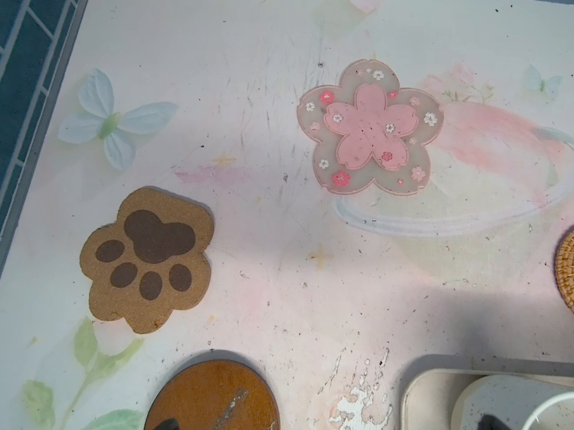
My fingers need to get to the pink flower coaster at pixel (x=372, y=123). Left or right, up or down, forward or back, by how much each? Reply in plain English.
You'd move 46 mm to the right, 54 mm up and 281 mm forward.
Should the jaws be shifted right to match up with the scraped brown disc at pixel (x=217, y=398)? (yes/no)
No
Is the tan paw coaster at pixel (x=143, y=258) on the left or right of the gripper as seen in the photo? Reply in plain English.
Hmm, left.
How far should I advance the hand so its fingertips are level with the tan paw coaster at pixel (x=143, y=258)? Reply in plain English.
181 mm along the approach axis.
